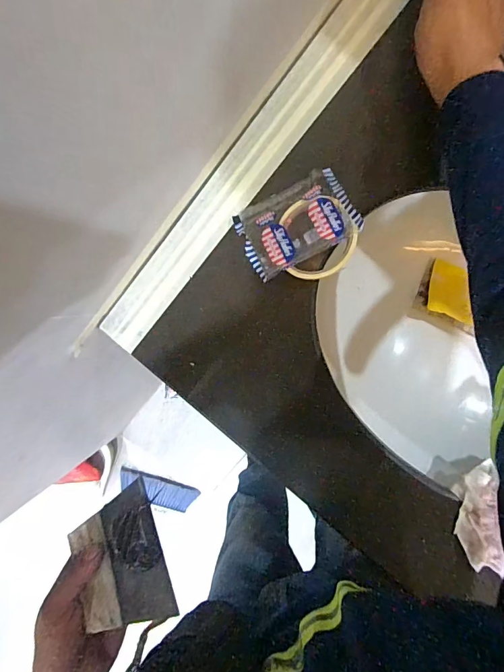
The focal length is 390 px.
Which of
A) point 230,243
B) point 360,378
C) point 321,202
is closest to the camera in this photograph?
point 321,202

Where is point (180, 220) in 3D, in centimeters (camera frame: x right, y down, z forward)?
(-9.0, -14.4, 48.2)

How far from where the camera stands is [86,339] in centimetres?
50.7

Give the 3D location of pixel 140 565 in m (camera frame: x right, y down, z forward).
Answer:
(-0.094, 0.194, 0.326)

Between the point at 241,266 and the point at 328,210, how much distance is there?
122 mm

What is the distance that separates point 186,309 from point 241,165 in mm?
187

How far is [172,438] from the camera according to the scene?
1.405 metres

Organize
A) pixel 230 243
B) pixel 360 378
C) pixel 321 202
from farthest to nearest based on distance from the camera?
pixel 360 378 > pixel 230 243 > pixel 321 202

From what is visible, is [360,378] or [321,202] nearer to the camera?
[321,202]

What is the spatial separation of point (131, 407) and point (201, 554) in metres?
0.561

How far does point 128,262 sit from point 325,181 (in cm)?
24.8

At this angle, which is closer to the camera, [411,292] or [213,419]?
[213,419]

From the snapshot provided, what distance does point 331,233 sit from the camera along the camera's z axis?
419 mm

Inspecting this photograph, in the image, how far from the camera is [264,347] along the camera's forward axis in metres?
0.491

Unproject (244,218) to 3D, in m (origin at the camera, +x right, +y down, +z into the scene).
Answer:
(-0.008, -0.139, 0.457)

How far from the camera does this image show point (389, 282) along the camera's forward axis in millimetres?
619

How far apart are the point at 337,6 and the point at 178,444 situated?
1.286 meters

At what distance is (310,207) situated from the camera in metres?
0.431

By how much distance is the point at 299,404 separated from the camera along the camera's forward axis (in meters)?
0.498

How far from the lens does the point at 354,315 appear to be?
2.008 ft

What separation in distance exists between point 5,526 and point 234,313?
1944 mm

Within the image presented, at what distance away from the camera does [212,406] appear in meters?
0.504

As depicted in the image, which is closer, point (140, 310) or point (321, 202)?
point (321, 202)
